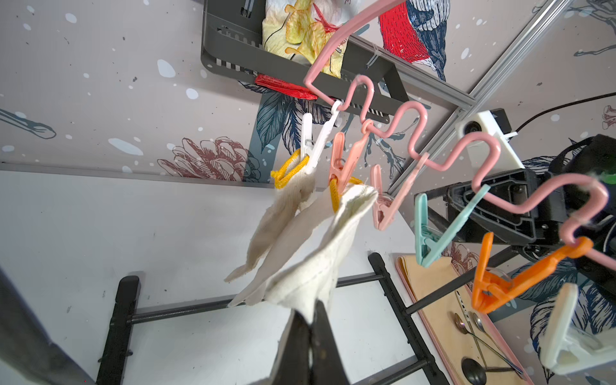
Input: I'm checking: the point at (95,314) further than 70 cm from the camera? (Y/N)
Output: N
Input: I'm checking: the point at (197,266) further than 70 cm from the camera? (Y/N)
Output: N
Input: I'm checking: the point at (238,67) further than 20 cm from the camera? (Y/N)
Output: Y
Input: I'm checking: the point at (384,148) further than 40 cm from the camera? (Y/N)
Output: Y
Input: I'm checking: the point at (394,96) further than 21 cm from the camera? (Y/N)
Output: Y
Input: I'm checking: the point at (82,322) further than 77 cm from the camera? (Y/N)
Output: N
